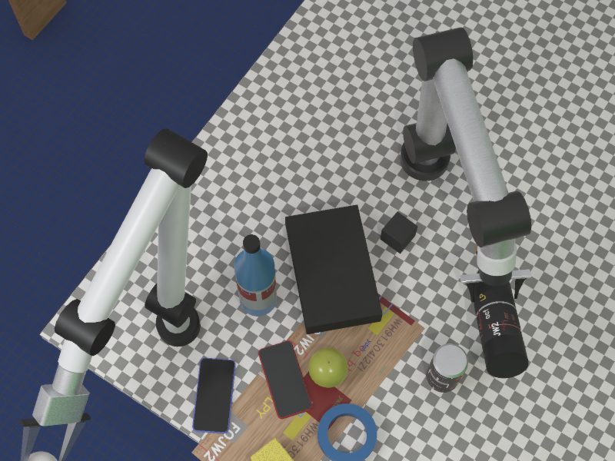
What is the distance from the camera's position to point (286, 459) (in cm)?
185.8

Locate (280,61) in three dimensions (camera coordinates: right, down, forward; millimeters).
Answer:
(-60, -381, 2245)

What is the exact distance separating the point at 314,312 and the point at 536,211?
0.531m

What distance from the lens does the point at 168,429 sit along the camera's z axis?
280.0 centimetres

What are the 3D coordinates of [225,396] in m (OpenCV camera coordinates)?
(-0.159, 0.322, 1.935)

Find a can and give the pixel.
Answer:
(447, 368)

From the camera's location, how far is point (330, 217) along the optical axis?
2.040m

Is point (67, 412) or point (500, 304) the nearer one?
point (67, 412)

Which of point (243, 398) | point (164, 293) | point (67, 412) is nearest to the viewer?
point (67, 412)

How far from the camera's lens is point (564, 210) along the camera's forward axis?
210.4 centimetres

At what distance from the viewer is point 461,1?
2312mm

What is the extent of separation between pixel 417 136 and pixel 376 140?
6.34 inches

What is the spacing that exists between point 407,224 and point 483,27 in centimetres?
55.8

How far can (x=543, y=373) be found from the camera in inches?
77.37

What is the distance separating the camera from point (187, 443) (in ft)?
9.136

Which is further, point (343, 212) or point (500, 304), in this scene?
point (343, 212)

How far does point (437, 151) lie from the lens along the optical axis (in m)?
2.040

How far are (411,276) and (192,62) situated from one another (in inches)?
59.53
